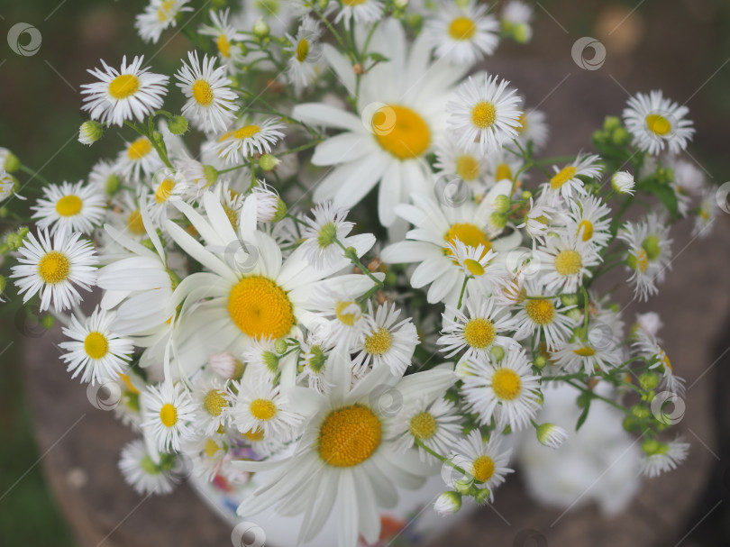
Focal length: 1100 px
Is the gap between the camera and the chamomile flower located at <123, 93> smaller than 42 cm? yes
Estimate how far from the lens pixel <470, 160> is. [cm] 27.9 cm
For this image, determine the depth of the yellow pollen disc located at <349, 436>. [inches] 10.3 in
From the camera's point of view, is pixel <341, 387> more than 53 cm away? no
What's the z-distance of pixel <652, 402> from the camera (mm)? 266 mm
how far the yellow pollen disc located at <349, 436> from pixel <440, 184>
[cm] 6.8 cm
